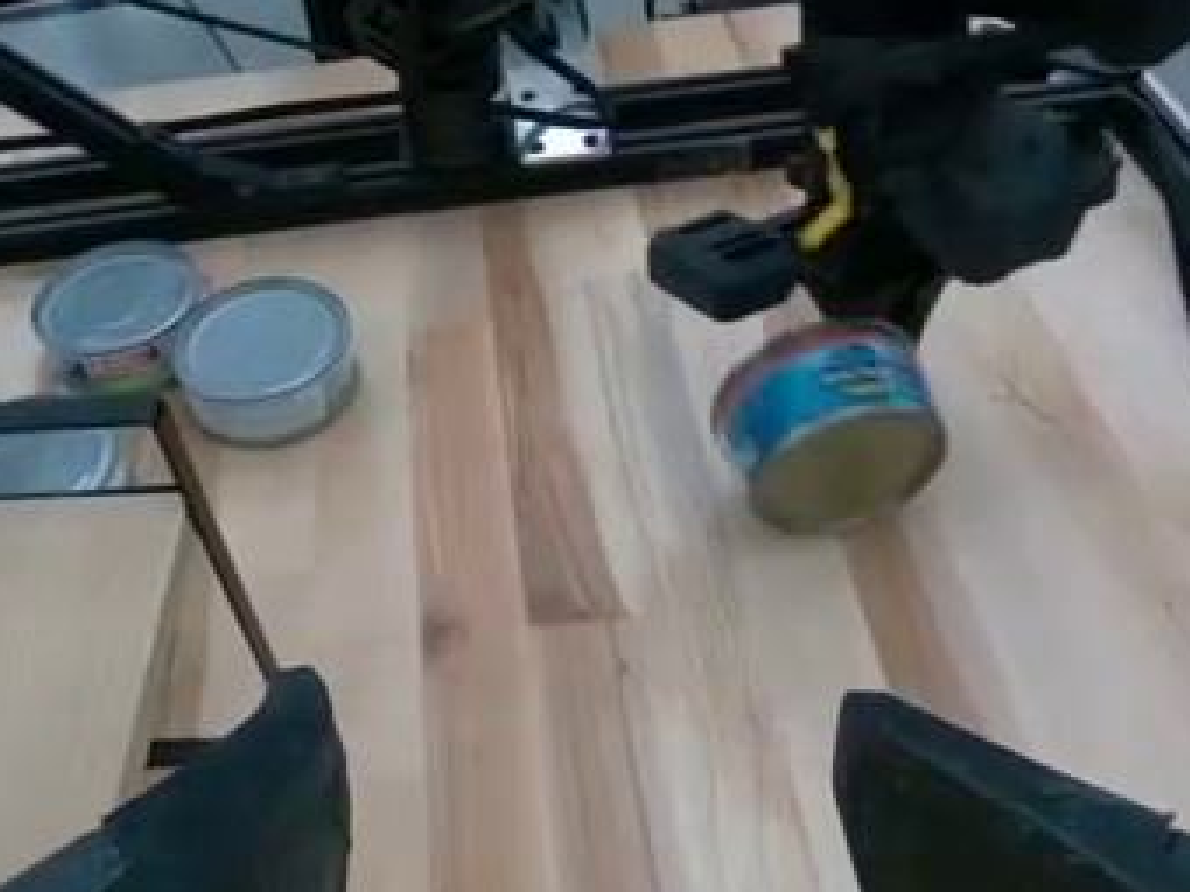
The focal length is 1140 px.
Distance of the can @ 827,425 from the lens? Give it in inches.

16.6 inches.

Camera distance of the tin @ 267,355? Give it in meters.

0.526 meters.

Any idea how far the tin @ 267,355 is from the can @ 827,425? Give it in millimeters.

255 millimeters.

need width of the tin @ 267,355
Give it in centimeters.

8.2 centimeters.

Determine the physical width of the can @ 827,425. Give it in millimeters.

76 millimeters.

